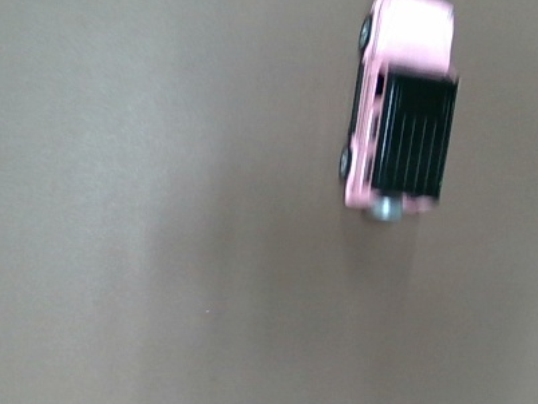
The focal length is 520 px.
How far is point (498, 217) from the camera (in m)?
0.354
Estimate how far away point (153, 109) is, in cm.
30.6
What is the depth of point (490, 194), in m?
0.351
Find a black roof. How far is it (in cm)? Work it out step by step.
Location: (416, 115)
Endpoints: (405, 192), (423, 77)
Size in the image = sqrt((423 - 405)^2 + (192 - 77)^2) = 116 px
Real size ≈ 6.2 cm
Depth = focal length * real size / size in the image = 520 * 6.2 / 116 = 27.8 cm
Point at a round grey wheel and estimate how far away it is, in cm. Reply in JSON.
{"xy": [368, 22], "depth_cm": 31.0}
